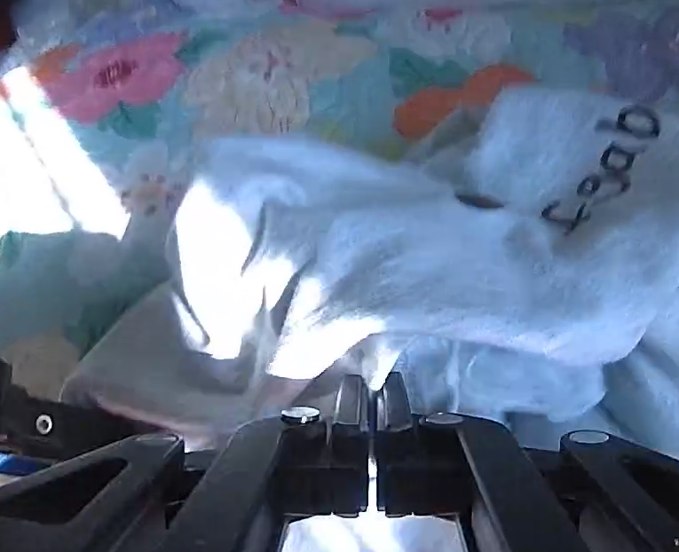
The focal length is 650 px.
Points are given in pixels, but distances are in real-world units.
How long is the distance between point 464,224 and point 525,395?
49 millimetres

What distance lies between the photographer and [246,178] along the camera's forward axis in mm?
196

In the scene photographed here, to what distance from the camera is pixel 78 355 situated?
1.150 feet

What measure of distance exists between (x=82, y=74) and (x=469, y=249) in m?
0.595

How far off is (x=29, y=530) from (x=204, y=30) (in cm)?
65.7

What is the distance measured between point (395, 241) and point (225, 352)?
5.9 cm

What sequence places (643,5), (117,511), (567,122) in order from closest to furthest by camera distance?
(117,511) < (567,122) < (643,5)

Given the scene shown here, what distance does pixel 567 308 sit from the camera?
160mm

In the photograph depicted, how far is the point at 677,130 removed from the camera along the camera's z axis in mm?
216

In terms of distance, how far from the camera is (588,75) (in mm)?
445

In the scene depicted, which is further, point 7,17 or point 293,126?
point 7,17

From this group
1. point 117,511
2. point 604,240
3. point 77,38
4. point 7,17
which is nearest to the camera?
point 117,511

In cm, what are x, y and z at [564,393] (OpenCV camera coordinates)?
(5.9, 3.1, 16.6)

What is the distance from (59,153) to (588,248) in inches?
18.94

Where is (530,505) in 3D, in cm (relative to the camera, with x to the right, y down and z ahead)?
(2.2, 2.7, 7.2)

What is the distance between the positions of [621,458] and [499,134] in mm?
188

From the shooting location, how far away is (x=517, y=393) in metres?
0.163

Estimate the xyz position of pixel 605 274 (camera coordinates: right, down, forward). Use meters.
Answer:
(0.070, 0.000, 0.165)

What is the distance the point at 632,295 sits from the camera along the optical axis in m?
0.163

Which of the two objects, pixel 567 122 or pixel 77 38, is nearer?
pixel 567 122

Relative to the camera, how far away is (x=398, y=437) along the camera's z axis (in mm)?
105

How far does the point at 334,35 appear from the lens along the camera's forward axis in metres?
0.544

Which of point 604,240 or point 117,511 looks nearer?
point 117,511
